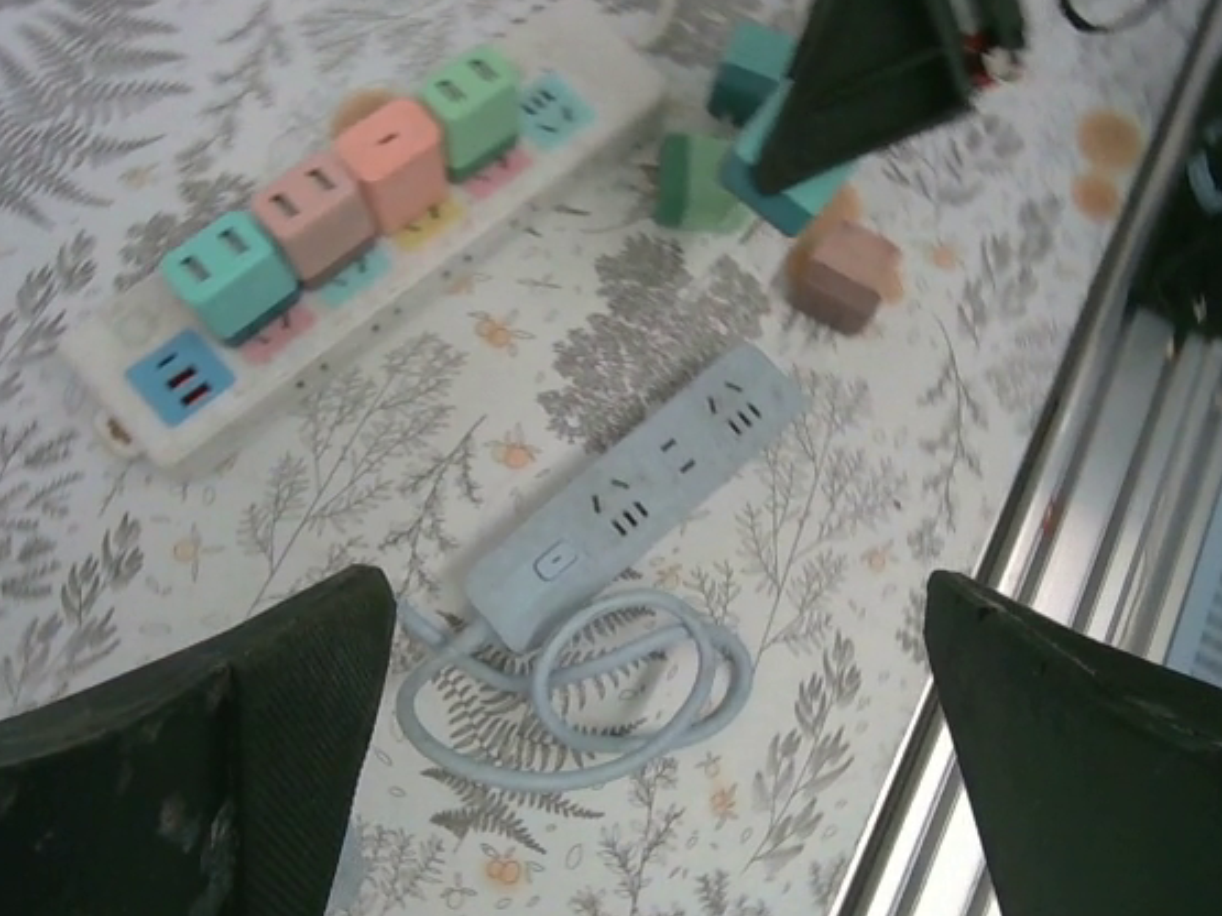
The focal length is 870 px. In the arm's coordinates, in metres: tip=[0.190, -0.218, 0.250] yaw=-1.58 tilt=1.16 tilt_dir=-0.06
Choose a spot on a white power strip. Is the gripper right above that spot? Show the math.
White power strip: pixel (595, 91)
Spot straight below the gripper: (606, 667)
Gap right in the image ~ -0.010 m
Gap up in the image ~ 0.280 m
Image right, in the arm's axes = (cos(yaw), sin(yaw)) = (cos(-1.58), sin(-1.58)) = (-0.009, -1.000)
Image up, in the arm's axes = (-sin(yaw), cos(yaw)) = (1.000, -0.009)
Move = gap right * image right + gap up * image up = -0.010 * (-0.009, -1.000) + 0.280 * (1.000, -0.009) = (0.280, 0.007) m
New position = tip + move = (0.190, -0.218) + (0.280, 0.007) = (0.470, -0.211) m
Length of the move = sqrt(0.280**2 + 0.007**2) = 0.280 m
Lined up (within 0.02 m)? 0.280 >= 0.02, so no
